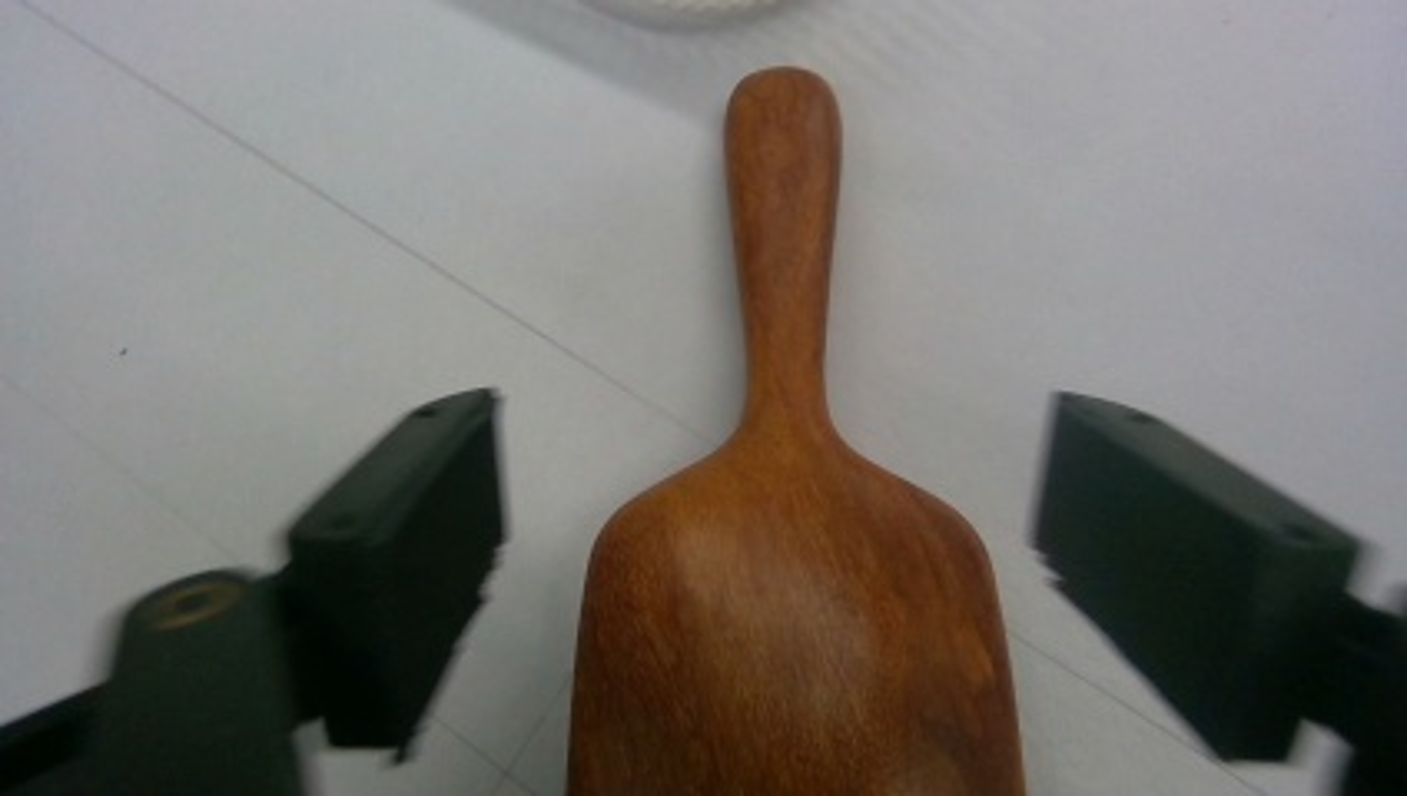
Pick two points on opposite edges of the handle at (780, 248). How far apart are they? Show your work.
Actual size ≈ 2.3 cm
Opposite edges: (735, 248), (831, 248)
Size in the image = 831 - 735 = 96 px
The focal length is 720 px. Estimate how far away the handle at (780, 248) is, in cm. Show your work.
Depth = focal length · actual size / size in the image = 720 · 2.3 / 96 = 17.2 cm
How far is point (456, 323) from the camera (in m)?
0.195
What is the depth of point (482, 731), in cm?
17.2
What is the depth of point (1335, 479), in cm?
16.9
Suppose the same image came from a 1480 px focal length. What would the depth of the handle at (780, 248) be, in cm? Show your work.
Depth = focal length · actual size / size in the image = 1480 · 2.3 / 96 = 35.5 cm
